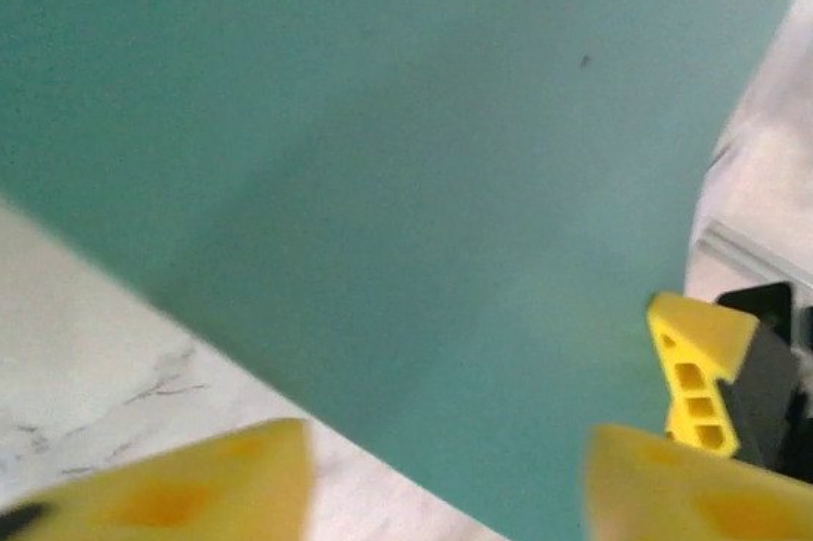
Fingertips to the folder at pixel (388, 141), what's the distance?
a: 4.4 centimetres
b: 6.6 centimetres
b
